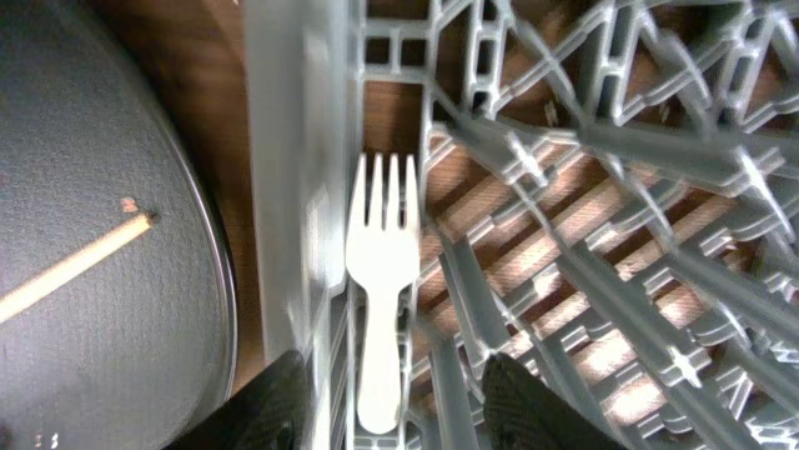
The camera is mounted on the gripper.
L/R offset from the jaws to the white fork: Left: 0.006m
forward distance from the gripper tips along the approach axis to the white fork: 0.072m
